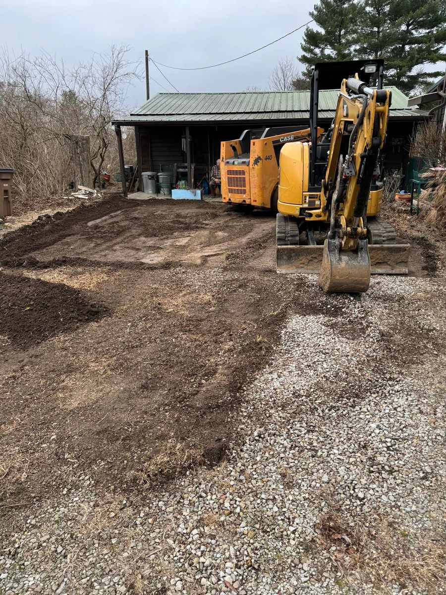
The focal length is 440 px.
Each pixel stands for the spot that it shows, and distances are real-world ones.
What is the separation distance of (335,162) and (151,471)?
4.83 meters

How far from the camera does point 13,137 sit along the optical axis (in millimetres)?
15492

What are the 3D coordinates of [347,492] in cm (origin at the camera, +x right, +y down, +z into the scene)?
(78, 122, 273)

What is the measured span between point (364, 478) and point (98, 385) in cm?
237

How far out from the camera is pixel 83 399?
12.3 ft

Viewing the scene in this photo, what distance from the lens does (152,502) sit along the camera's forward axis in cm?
270

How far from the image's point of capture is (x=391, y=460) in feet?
9.77

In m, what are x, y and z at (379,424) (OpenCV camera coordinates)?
(1.20, 0.97, 3.33)

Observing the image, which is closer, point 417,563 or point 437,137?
point 417,563

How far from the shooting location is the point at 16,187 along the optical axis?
15.1m

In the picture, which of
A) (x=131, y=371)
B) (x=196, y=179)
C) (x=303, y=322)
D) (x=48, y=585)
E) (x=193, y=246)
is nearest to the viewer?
(x=48, y=585)

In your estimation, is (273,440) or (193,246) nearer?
(273,440)

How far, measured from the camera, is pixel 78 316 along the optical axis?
5.43 meters

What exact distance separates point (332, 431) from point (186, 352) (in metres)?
1.78

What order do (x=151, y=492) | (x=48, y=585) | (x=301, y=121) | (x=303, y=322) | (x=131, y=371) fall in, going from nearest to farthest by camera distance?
1. (x=48, y=585)
2. (x=151, y=492)
3. (x=131, y=371)
4. (x=303, y=322)
5. (x=301, y=121)

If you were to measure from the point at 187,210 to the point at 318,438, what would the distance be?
11.7 m

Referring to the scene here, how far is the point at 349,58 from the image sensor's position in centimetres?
2852

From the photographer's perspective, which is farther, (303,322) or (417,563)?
(303,322)

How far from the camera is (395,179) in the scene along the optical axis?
14.8 m

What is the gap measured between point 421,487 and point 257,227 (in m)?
8.78

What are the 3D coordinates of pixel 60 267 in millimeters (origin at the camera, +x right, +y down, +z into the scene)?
(-2846, -517, 7660)

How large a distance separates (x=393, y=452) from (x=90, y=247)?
7819 mm

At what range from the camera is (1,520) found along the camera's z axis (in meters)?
2.63
